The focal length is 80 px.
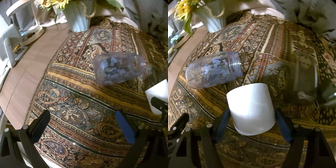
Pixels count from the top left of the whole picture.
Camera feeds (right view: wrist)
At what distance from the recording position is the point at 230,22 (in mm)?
316

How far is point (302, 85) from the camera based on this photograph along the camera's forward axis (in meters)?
0.167

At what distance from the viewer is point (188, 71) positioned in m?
0.126

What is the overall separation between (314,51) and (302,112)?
0.235 meters

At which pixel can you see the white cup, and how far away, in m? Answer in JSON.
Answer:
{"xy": [251, 110], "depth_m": 0.091}

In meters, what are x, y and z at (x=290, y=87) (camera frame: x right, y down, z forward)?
(0.088, 0.007, 0.168)

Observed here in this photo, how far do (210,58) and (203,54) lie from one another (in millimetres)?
153

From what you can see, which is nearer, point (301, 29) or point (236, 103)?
point (236, 103)

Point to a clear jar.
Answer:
(213, 69)

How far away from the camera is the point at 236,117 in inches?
3.79

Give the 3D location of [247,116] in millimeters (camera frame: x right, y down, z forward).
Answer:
(-5, 38, 90)

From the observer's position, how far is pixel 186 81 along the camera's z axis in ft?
0.640

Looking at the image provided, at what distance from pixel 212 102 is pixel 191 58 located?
0.705 ft

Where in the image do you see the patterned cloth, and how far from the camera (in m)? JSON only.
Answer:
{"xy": [264, 45], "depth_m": 0.222}

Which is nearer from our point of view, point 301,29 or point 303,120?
point 303,120

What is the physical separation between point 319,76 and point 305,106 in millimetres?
112

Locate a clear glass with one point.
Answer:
(304, 72)

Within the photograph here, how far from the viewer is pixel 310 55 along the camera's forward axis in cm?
20.4

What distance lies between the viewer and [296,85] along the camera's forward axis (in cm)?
16.8

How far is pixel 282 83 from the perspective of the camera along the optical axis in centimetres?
17.3

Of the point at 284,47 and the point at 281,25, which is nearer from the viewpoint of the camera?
the point at 284,47
